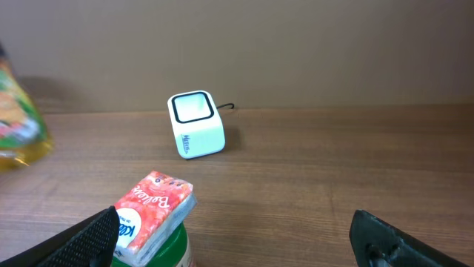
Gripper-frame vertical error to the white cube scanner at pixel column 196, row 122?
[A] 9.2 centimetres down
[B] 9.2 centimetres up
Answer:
A
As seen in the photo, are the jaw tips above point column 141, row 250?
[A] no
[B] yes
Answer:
B
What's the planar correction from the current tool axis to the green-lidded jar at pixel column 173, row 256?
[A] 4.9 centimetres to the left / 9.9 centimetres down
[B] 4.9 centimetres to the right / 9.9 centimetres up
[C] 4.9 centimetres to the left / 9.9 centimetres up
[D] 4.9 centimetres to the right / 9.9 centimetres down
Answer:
A
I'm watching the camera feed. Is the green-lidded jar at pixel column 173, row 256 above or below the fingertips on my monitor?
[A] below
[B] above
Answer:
A
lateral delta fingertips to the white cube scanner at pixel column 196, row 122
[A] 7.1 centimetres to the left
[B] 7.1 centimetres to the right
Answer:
A
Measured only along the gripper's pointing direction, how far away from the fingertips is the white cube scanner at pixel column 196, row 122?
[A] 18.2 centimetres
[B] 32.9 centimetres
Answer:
B
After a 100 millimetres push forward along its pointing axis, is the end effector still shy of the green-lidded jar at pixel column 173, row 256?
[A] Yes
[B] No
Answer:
B
